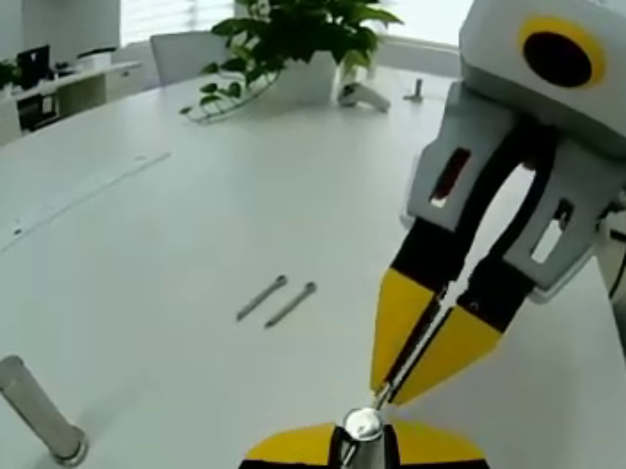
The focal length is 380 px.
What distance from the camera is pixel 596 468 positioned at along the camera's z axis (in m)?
0.132

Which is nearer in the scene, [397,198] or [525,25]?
[525,25]

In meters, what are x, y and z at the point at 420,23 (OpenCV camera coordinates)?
(0.638, -1.350, 2.057)

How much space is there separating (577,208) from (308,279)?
0.650ft

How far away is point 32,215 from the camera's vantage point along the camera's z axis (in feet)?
1.207

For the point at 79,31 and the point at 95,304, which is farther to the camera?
the point at 79,31

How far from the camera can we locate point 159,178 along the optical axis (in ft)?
1.466

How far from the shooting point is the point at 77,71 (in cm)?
286.3

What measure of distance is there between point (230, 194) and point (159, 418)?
272 millimetres

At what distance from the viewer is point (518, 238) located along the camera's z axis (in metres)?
0.120

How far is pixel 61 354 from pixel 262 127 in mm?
524

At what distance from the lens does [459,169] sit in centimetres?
13.9

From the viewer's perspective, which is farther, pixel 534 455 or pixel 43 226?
pixel 43 226

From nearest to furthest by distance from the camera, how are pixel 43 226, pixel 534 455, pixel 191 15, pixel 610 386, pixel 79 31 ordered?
pixel 534 455 < pixel 610 386 < pixel 43 226 < pixel 191 15 < pixel 79 31

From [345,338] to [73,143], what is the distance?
2.233ft

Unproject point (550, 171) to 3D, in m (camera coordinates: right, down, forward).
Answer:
(0.089, -0.026, 0.122)

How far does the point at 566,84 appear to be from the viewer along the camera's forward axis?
9.0 cm

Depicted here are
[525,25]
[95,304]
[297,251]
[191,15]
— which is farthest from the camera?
[191,15]

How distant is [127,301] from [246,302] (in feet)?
0.301

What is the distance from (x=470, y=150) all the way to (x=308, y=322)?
6.02 inches

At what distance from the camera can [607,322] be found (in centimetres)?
23.1

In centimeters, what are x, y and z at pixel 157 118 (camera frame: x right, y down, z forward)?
(-33.9, -25.3, 74.1)

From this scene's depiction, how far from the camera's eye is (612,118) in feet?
0.290
